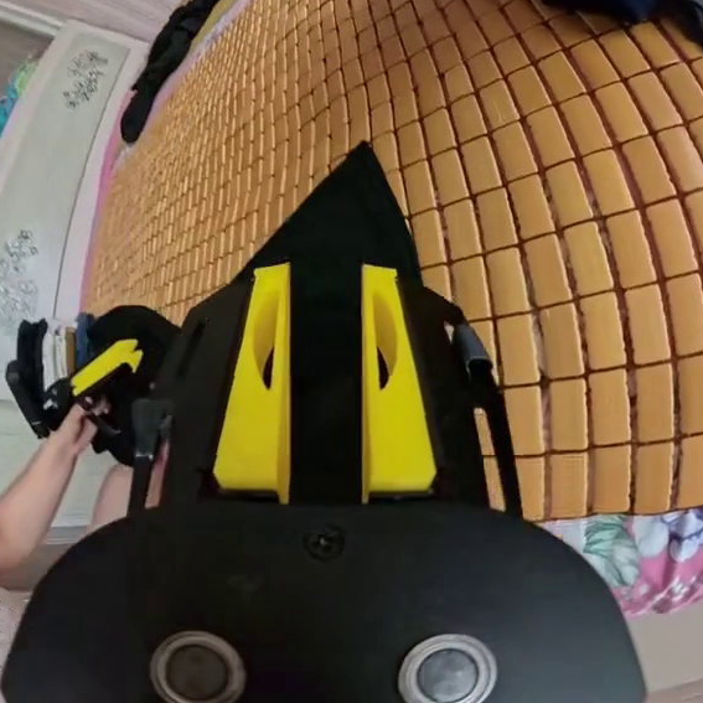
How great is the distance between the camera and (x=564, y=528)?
0.156 meters

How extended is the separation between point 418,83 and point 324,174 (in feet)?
0.356

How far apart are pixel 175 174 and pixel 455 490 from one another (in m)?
0.640

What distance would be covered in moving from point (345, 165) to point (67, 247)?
1283 mm

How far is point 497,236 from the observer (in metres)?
0.177

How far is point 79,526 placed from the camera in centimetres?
105.0

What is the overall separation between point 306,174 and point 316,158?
0.057ft

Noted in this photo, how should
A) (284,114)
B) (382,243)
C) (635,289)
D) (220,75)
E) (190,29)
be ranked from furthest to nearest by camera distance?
1. (190,29)
2. (220,75)
3. (284,114)
4. (382,243)
5. (635,289)

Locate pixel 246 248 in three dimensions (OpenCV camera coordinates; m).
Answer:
(-0.111, -0.105, 0.342)

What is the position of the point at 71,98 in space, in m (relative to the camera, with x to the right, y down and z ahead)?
(-1.201, -0.993, 0.883)

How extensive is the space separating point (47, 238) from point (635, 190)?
4.924 feet

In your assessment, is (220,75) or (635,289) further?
(220,75)

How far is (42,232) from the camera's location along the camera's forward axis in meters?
0.893

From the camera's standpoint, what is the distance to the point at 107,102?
39.44 inches

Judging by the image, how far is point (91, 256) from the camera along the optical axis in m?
0.960

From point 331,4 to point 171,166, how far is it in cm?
41.4

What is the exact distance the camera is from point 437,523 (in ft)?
0.178

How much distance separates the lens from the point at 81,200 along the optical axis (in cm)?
99.1

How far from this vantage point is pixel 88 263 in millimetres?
979

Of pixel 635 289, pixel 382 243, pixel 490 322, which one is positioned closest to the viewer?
pixel 635 289

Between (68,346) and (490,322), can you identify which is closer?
(490,322)

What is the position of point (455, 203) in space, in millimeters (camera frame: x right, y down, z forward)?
(65, -87, 193)

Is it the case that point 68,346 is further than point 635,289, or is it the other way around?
point 68,346
